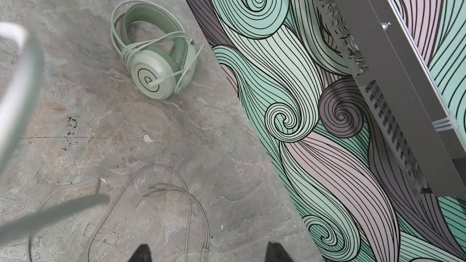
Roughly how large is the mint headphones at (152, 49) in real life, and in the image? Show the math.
Actual size ≈ 24.3 cm
Edges: (114, 8), (187, 85)
Size in pixels = sqrt((187 - 114)^2 + (85 - 8)^2) = 106 px
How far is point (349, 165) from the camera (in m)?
0.584
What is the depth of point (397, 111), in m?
0.346
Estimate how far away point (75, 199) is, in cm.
39.1
